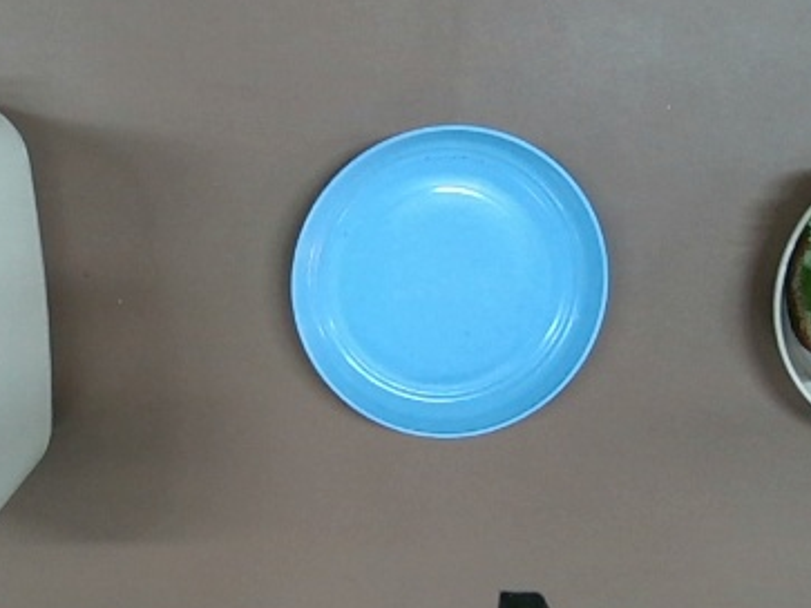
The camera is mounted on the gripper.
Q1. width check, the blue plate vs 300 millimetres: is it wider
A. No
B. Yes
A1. A.

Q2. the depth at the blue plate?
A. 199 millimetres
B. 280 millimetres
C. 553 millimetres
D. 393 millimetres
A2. C.

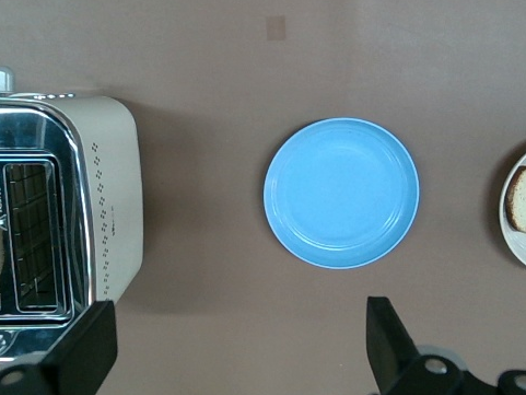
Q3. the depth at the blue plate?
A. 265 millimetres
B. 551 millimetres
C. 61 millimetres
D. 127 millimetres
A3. B.

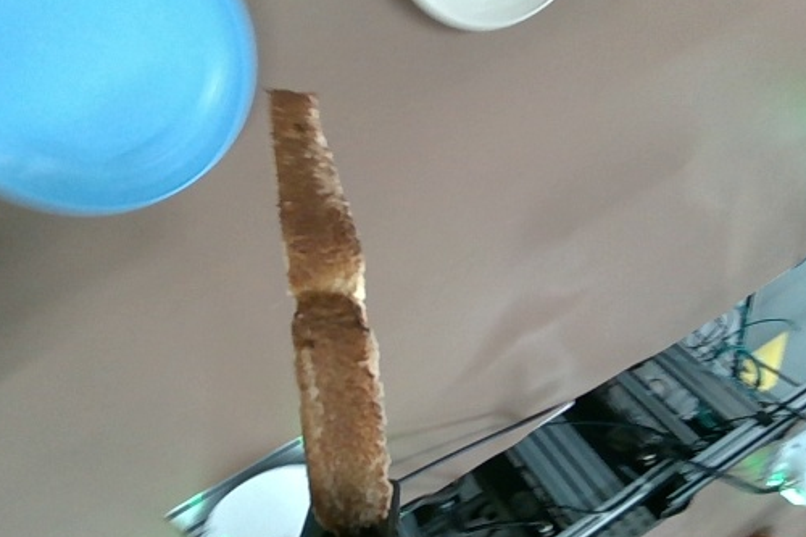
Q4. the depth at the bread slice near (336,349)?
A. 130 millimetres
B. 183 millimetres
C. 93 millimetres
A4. A.

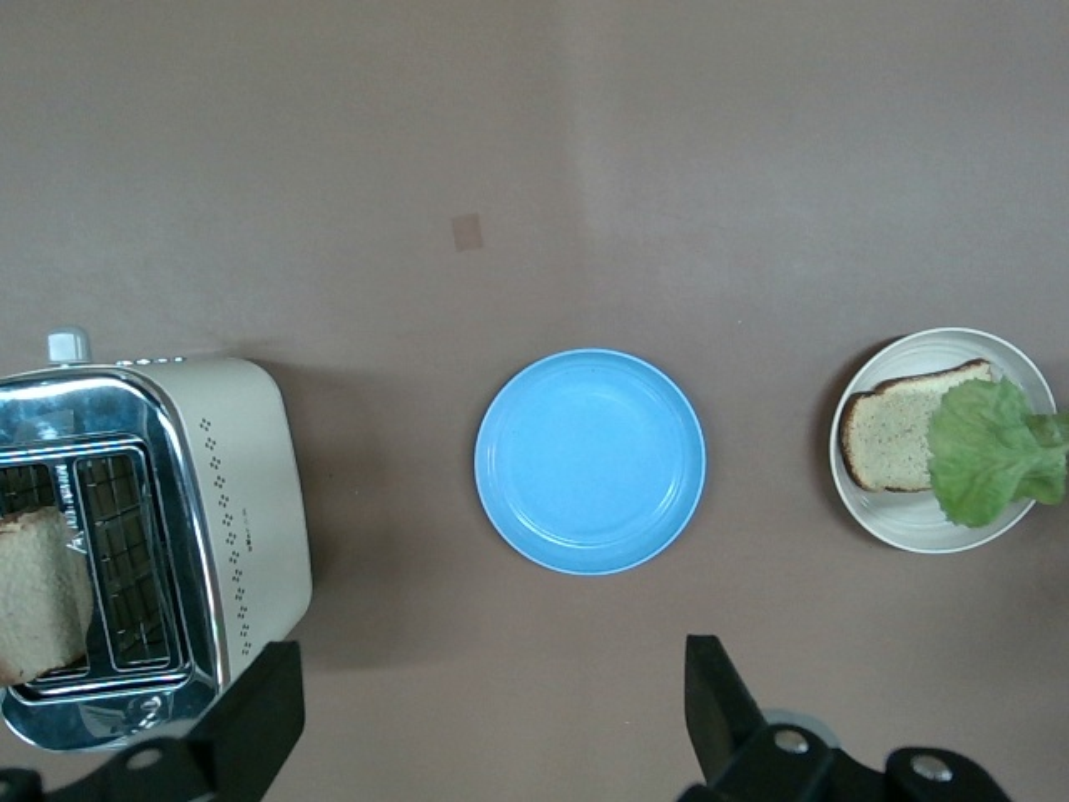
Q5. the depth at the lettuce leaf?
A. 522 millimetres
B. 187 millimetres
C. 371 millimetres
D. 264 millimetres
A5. A.

